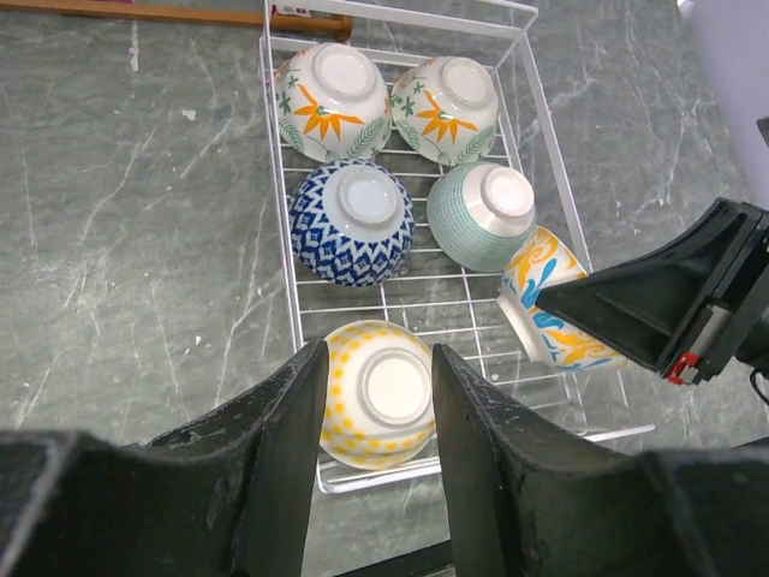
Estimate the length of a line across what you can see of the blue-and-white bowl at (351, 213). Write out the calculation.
Real size ≈ 10.5 cm
Edge pixels: (352, 159), (352, 285)
Size in pixels = 285 - 159 = 126 px
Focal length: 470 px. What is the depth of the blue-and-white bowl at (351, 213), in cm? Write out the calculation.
Depth = focal length · real size / size in pixels = 470 · 10.5 / 126 = 39.2 cm
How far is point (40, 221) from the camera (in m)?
0.387
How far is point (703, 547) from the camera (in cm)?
2.9
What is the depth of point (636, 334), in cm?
27.9
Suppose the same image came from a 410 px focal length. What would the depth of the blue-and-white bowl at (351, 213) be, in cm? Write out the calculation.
Depth = focal length · real size / size in pixels = 410 · 10.5 / 126 = 34.2 cm
